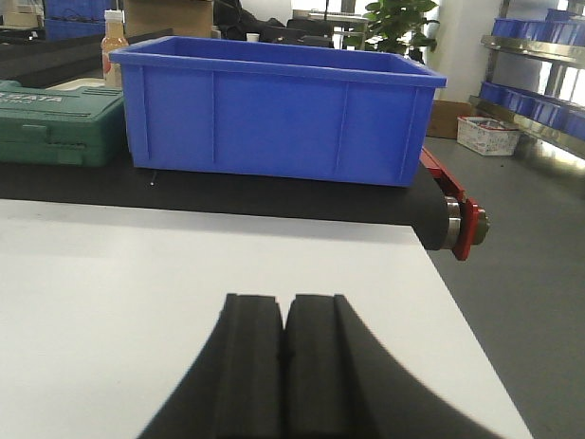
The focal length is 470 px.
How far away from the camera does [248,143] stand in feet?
2.305

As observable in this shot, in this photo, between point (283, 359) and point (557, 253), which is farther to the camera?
point (557, 253)

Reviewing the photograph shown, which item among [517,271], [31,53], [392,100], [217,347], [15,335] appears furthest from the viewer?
[517,271]

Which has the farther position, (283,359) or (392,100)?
(392,100)

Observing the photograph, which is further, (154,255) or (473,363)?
(154,255)

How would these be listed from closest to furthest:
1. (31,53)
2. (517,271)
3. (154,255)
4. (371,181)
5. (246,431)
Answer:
(246,431) < (154,255) < (371,181) < (31,53) < (517,271)

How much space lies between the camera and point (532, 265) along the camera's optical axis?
221.2cm

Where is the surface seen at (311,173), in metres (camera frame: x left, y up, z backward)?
(-0.029, 0.072, -0.721)

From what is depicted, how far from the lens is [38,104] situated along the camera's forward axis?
0.742 metres

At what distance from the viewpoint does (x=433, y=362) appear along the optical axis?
43.3 centimetres

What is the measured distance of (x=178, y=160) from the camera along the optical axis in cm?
71.5

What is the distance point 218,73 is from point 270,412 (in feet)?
2.075

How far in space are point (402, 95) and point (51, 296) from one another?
50.7 centimetres

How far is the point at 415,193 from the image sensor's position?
730 millimetres

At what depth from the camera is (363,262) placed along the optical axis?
0.593 m

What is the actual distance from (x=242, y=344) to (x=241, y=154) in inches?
24.93

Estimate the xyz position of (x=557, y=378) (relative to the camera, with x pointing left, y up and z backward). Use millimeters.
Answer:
(-843, -508, -1536)

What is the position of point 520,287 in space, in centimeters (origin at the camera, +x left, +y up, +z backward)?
(-96.5, -28.9, -202.8)

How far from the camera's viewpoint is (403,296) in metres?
0.528

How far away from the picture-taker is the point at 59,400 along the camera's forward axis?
36.3 centimetres

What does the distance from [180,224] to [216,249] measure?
0.088 metres

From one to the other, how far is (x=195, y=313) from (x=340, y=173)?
341 millimetres

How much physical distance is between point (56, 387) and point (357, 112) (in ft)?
1.647
